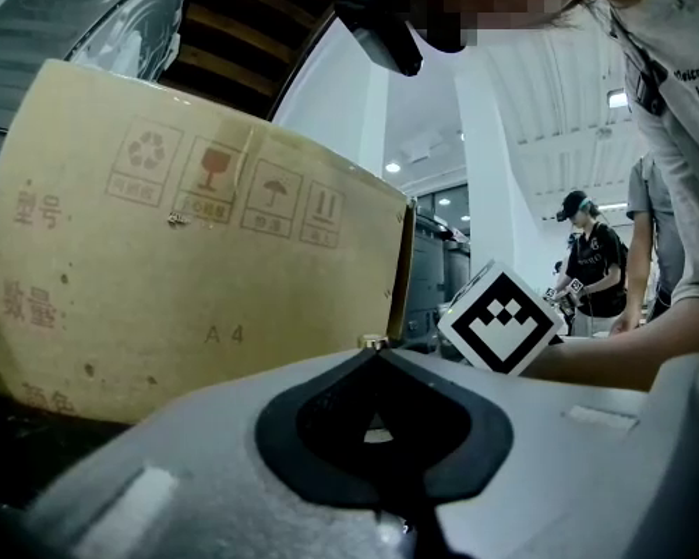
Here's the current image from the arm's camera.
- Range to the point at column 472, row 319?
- Maybe 12.7 centimetres.
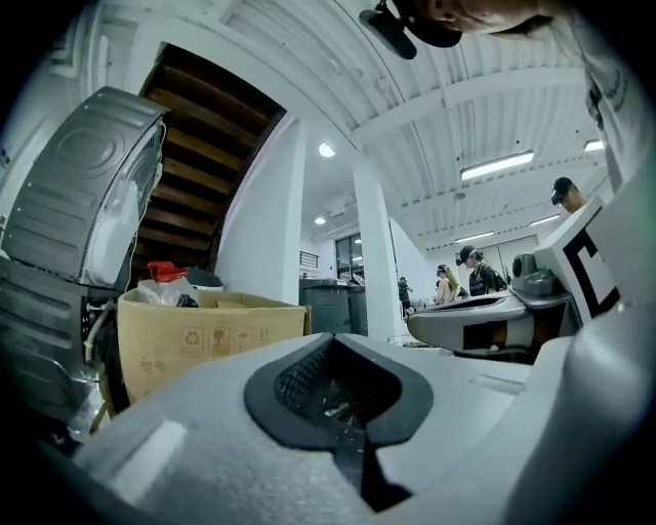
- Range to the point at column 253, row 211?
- Maybe 119.3 centimetres.
